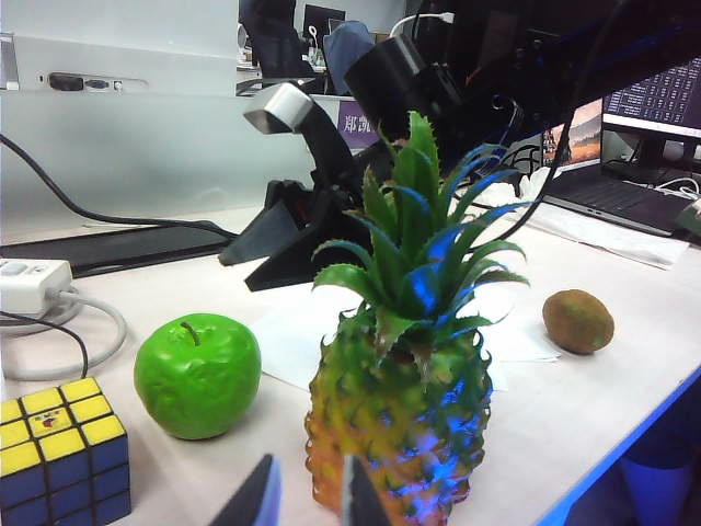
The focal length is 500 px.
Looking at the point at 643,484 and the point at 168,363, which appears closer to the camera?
the point at 168,363

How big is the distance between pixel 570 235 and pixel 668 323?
28.1cm

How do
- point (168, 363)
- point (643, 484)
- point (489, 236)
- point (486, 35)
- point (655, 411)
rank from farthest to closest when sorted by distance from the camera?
point (486, 35), point (643, 484), point (489, 236), point (655, 411), point (168, 363)

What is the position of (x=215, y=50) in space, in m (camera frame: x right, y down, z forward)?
(-0.231, -0.340, 0.798)

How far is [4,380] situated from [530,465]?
38.3 cm

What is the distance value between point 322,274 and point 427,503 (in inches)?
5.18

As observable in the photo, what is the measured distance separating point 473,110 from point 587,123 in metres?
0.948

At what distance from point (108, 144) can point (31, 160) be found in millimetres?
129

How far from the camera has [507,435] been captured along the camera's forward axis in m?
0.374

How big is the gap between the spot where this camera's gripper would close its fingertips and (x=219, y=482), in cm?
24.4

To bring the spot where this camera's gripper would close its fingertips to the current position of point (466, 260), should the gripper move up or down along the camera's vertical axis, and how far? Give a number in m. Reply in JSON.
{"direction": "up", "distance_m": 0.040}

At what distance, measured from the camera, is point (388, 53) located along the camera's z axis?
0.372m

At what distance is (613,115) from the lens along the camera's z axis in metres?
1.306

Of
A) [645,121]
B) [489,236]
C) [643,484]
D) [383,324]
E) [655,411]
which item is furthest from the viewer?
[645,121]

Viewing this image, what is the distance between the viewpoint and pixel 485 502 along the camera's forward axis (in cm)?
31.5

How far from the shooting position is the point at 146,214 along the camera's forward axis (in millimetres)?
699

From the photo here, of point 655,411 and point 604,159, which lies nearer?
point 655,411

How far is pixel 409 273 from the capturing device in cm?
22.3

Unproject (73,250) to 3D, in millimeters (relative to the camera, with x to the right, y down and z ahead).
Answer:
(-322, -16, 563)

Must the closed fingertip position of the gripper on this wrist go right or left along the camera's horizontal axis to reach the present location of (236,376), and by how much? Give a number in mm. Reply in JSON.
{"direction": "left", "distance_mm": 70}

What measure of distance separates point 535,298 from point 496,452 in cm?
28.3

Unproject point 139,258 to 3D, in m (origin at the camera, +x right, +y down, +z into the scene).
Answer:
(-0.250, -0.007, 0.566)

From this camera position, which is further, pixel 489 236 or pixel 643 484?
pixel 643 484

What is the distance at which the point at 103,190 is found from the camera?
0.651m

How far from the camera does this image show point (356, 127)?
2.824 feet

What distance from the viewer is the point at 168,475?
1.008 feet

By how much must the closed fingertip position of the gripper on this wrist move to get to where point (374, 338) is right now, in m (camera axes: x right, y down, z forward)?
(0.016, -0.003, 0.142)
